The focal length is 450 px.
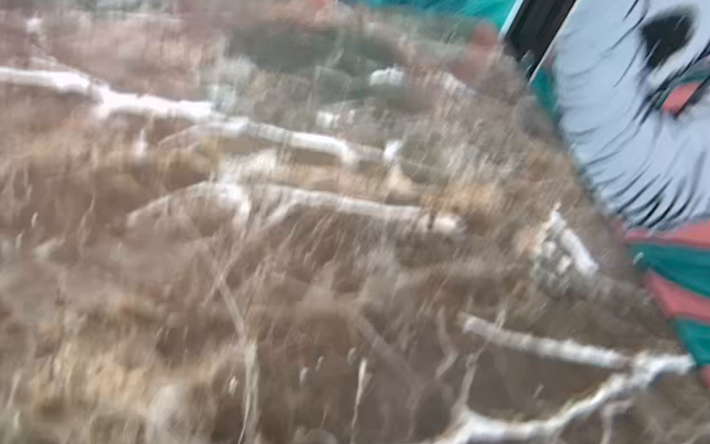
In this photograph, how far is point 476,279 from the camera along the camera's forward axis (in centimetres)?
22.0

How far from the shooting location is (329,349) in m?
0.175

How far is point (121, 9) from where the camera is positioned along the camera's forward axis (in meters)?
0.287

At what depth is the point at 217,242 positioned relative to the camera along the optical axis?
0.193 m

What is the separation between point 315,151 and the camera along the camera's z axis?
0.819 feet

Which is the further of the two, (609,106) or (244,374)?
(609,106)

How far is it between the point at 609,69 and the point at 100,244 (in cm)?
38.0

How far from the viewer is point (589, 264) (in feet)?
0.813

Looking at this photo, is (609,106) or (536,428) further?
(609,106)

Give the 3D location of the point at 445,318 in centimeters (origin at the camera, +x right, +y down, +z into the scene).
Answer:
(3.9, 4.1, 20.1)

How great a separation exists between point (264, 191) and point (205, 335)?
0.258 ft

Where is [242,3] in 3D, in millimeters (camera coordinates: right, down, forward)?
(-80, -141, 329)

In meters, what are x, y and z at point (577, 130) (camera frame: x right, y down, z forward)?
(0.182, -0.067, 0.410)

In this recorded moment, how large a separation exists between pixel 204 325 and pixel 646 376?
0.194m

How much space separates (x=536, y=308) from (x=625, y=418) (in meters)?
0.054

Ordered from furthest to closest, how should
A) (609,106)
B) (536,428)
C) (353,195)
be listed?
(609,106) → (353,195) → (536,428)

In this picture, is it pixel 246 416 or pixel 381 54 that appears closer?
pixel 246 416

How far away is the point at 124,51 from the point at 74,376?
7.43 inches

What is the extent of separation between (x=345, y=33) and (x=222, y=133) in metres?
0.141

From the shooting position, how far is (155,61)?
263 millimetres

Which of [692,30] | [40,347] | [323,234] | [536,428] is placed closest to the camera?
[40,347]

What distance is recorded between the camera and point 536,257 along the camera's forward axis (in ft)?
0.789

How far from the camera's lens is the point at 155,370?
15.1cm
